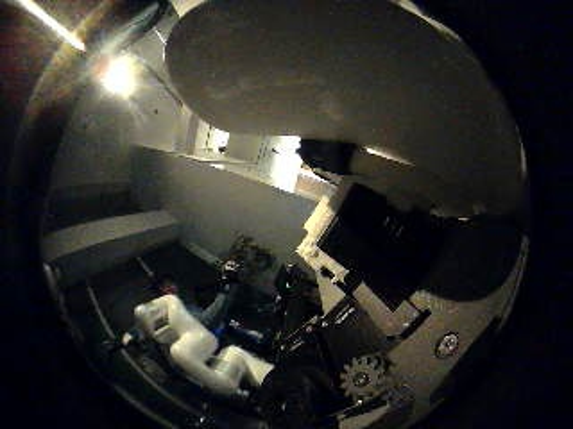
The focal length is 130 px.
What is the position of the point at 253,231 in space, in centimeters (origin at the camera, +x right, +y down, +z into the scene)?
(-50.3, 31.8, 214.3)

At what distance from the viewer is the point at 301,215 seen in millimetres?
1912

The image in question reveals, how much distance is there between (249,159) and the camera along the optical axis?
10.869ft

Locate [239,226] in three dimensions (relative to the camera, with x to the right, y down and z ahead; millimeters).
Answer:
(-753, 237, 2171)

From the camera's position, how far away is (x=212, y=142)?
3.500m

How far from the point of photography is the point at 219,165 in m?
2.170

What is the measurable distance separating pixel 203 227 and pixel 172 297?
2.375 metres

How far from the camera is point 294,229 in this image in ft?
6.534

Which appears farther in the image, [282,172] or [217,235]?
[282,172]

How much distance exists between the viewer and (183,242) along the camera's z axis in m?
2.575

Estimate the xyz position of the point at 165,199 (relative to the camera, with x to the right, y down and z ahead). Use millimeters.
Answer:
(-2678, -285, 2408)

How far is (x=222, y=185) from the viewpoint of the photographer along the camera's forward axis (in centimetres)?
201.9

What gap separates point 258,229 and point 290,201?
700mm

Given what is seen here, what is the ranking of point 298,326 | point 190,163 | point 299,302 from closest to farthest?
point 298,326 < point 299,302 < point 190,163

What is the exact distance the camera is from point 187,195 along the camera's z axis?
2235mm

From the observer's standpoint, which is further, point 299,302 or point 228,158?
point 228,158

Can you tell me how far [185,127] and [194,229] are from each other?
2005 mm

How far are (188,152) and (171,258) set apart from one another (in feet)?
6.795

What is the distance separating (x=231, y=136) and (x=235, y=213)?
2383 millimetres

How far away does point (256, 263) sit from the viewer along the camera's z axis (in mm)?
2299

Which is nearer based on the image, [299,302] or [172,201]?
[299,302]

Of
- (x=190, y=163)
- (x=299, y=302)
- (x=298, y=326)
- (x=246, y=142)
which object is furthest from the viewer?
(x=246, y=142)

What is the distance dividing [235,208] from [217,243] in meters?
0.890
